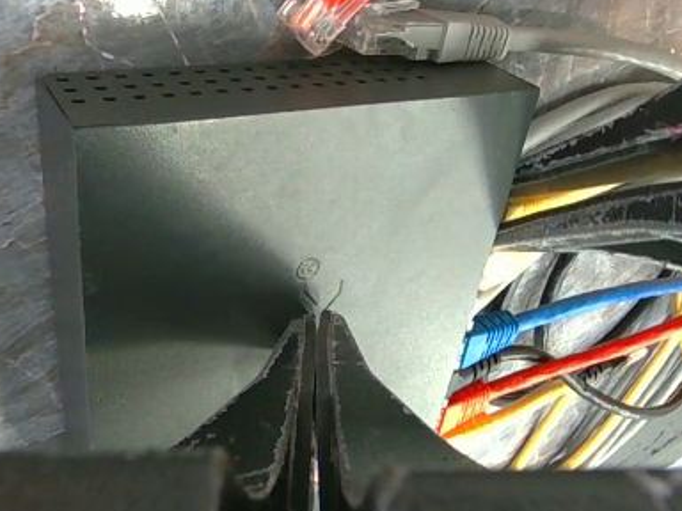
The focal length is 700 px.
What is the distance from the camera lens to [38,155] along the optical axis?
0.125 meters

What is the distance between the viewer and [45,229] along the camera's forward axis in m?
0.134

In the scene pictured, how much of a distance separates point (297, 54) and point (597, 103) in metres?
0.102

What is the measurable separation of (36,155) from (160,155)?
3.1 cm

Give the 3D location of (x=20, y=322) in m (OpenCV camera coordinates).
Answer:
(-0.067, 0.014, 0.143)

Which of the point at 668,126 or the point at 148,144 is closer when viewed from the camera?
the point at 148,144

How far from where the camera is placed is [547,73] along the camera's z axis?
0.649 ft

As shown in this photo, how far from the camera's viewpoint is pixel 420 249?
0.158 metres

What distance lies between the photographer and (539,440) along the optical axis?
0.349 m

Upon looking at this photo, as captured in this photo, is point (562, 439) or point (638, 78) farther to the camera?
point (562, 439)

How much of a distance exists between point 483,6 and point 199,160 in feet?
0.300

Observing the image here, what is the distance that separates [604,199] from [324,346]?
7.4 centimetres

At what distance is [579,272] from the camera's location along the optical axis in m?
0.280

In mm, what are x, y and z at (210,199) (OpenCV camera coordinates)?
(-22, -10, 119)

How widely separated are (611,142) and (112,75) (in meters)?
0.104

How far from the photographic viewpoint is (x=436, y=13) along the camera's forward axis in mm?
149

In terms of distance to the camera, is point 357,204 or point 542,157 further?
point 542,157

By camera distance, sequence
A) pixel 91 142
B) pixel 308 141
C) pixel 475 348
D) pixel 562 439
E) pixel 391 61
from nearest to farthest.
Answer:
pixel 91 142
pixel 308 141
pixel 391 61
pixel 475 348
pixel 562 439

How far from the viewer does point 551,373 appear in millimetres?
249

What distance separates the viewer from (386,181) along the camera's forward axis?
0.141 meters

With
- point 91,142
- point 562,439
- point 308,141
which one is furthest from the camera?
point 562,439

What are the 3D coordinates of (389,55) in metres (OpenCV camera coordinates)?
(0.011, -0.044, 0.151)

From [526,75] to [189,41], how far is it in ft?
0.336
